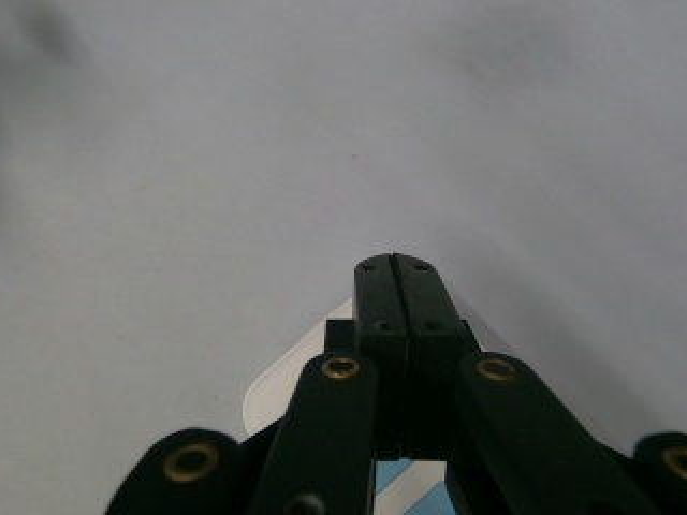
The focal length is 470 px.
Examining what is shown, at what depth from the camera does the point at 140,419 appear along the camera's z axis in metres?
0.184

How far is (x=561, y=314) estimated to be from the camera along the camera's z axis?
0.159 m

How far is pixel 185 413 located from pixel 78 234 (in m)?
0.109

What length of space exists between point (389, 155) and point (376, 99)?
3.1cm

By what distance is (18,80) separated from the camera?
0.286m

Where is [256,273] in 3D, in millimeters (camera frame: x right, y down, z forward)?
(-36, 7, 195)

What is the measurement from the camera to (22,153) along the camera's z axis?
260mm

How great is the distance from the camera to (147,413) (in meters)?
0.185

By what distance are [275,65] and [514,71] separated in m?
0.115

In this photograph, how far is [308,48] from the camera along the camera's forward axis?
9.21 inches

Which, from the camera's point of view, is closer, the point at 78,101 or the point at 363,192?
the point at 363,192

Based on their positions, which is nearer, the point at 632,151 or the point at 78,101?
the point at 632,151

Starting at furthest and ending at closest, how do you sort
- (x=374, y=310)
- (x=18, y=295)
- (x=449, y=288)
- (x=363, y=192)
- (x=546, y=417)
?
(x=18, y=295) > (x=363, y=192) > (x=449, y=288) > (x=374, y=310) > (x=546, y=417)

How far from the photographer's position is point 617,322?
15.4 cm

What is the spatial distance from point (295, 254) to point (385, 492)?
101 millimetres

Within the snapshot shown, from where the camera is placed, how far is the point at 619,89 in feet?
0.601

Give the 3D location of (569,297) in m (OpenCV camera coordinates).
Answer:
(0.078, 0.014, 0.161)
